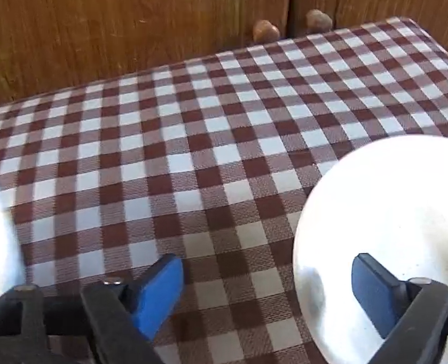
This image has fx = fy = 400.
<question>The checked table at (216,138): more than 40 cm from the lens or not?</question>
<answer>No</answer>
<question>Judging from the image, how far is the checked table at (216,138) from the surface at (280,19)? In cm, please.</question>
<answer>20.1 cm</answer>
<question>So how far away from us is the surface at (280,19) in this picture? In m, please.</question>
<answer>0.403 m</answer>
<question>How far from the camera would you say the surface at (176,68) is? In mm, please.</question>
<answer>352 mm</answer>
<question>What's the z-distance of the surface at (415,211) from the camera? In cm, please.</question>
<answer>18.3 cm</answer>
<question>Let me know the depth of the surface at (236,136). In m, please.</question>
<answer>0.279 m</answer>
